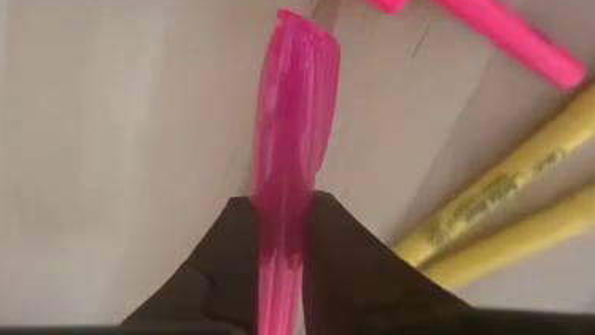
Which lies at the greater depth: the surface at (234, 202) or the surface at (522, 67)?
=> the surface at (522, 67)
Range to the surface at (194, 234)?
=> 183 millimetres
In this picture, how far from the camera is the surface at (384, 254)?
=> 80 millimetres
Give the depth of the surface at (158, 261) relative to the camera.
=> 190 millimetres
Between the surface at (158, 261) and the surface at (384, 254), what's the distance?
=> 129 millimetres
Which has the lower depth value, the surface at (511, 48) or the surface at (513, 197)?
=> the surface at (511, 48)
